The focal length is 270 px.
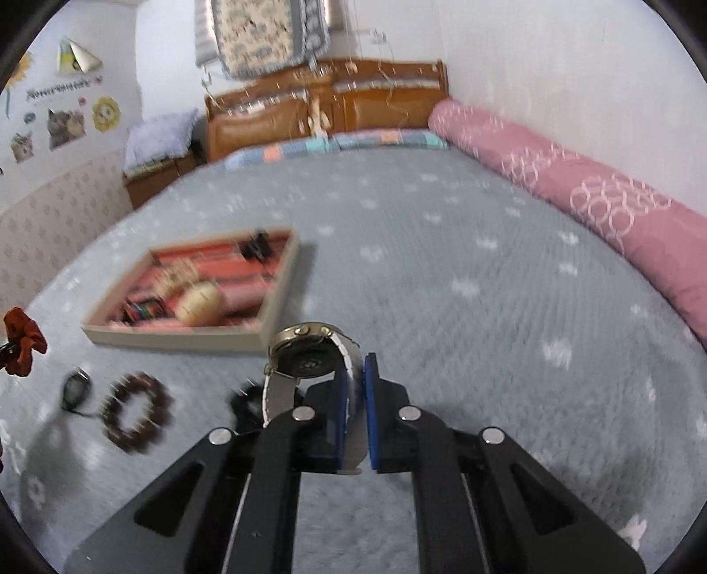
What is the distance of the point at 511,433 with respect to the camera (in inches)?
6.30

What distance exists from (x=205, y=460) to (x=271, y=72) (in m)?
2.19

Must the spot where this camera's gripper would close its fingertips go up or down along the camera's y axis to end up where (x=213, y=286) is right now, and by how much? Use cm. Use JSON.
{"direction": "up", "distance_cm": 4.0}

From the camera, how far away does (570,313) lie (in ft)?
0.81

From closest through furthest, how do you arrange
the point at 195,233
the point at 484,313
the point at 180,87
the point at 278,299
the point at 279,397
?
the point at 279,397
the point at 484,313
the point at 278,299
the point at 195,233
the point at 180,87

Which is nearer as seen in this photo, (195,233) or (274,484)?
(274,484)

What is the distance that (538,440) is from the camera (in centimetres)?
14.8

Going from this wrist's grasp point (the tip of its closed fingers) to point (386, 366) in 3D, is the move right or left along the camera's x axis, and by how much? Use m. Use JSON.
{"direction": "right", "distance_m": 0.027}

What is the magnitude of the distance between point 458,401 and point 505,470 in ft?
0.53

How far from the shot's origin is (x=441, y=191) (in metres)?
0.62

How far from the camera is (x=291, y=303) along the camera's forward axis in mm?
320

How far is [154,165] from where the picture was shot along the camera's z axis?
1414mm

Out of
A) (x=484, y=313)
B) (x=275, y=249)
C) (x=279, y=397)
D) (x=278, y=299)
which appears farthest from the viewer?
(x=275, y=249)

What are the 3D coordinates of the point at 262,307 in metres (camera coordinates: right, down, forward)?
(-0.112, 0.021, 0.316)

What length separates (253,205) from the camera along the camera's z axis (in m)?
0.67

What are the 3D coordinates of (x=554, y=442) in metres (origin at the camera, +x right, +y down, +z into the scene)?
(0.153, 0.117, 0.141)

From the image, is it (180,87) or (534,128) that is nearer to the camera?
(534,128)

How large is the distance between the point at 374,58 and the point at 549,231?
1.84m

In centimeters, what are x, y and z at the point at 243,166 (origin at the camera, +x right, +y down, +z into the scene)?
(-61.5, -67.9, 130.1)

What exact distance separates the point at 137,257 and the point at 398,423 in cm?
70.4

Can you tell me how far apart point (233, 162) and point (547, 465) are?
5.563 ft

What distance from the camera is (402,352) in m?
0.24

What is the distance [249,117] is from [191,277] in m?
1.78

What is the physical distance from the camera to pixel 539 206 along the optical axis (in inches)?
20.92

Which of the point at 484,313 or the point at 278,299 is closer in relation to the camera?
the point at 484,313

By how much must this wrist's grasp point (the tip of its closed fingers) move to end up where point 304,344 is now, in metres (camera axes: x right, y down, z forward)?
(-0.026, -0.009, 0.005)

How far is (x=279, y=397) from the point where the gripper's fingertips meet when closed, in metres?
0.05
